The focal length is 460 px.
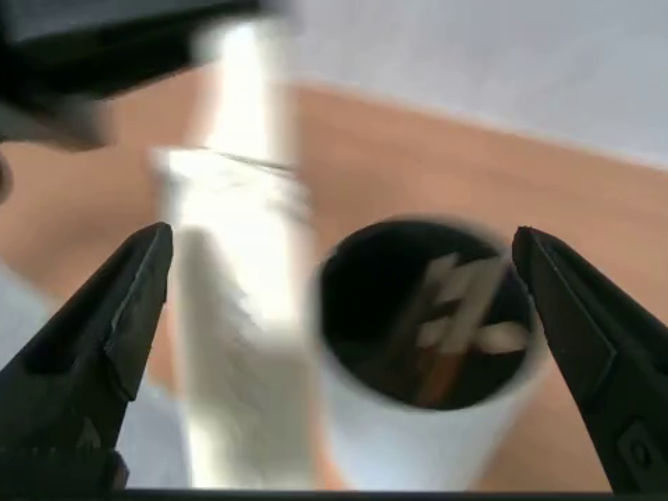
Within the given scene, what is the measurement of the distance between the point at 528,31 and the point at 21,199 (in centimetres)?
83.8

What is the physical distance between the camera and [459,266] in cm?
30.7

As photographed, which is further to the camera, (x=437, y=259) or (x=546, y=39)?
(x=546, y=39)

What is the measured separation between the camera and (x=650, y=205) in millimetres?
600

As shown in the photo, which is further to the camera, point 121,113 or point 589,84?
point 121,113

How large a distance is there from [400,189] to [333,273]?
1.291ft

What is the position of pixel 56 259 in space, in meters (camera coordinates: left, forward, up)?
(0.409, 0.651, -0.014)

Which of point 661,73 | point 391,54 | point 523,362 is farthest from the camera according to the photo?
point 391,54

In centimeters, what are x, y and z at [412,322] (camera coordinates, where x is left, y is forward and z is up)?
(-5.0, 29.4, -4.6)

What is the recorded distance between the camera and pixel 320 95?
88.7 centimetres

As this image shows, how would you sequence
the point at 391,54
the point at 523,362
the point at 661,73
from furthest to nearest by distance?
the point at 391,54 > the point at 661,73 > the point at 523,362

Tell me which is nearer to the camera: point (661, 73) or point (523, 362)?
point (523, 362)

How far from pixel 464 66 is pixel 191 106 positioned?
1.794 ft

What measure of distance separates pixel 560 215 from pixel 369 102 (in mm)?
405

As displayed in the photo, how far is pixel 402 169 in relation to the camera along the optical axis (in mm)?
708

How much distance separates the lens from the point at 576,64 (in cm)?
59.4

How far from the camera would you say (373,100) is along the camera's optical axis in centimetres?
84.6

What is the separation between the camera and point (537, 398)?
440mm

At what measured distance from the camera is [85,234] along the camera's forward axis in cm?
68.1

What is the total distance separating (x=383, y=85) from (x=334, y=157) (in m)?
0.155

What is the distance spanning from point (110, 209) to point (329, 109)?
1.396 feet

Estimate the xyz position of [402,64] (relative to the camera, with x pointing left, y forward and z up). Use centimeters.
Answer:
(-10.8, 72.8, 29.4)

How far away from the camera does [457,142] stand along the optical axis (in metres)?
0.740
